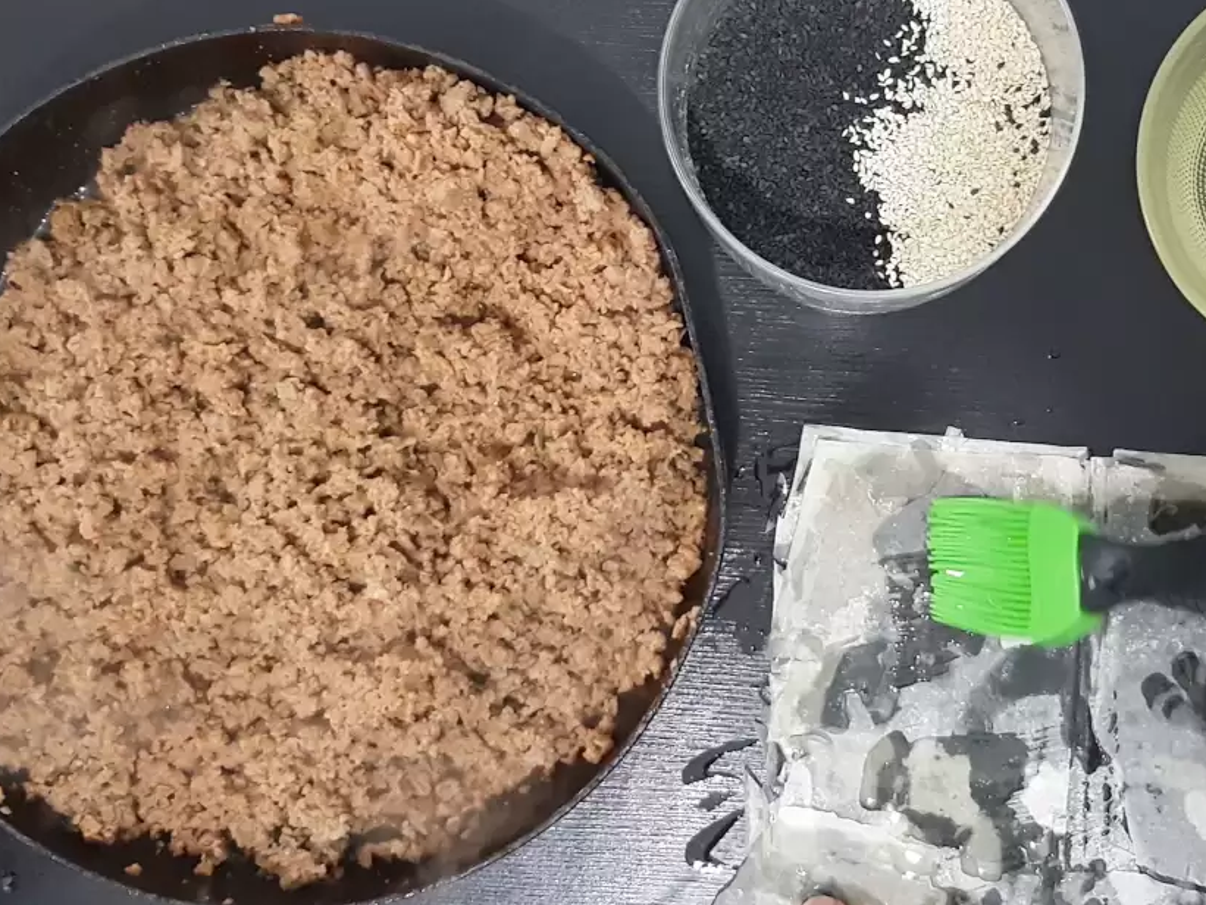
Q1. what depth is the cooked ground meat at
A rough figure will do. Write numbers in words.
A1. Fifty centimetres.

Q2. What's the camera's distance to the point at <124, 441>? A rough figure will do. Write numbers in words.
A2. Fifty centimetres.

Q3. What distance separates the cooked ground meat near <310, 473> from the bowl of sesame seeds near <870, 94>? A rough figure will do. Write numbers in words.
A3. Twenty centimetres.

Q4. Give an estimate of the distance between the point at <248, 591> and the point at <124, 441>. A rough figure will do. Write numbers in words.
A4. Six centimetres.

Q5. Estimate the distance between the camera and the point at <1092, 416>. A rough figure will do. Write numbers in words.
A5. Fifty-three centimetres.

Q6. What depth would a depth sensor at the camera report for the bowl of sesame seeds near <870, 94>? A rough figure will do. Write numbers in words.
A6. Fifty-three centimetres.

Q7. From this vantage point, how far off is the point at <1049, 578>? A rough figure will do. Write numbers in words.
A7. Forty-nine centimetres.

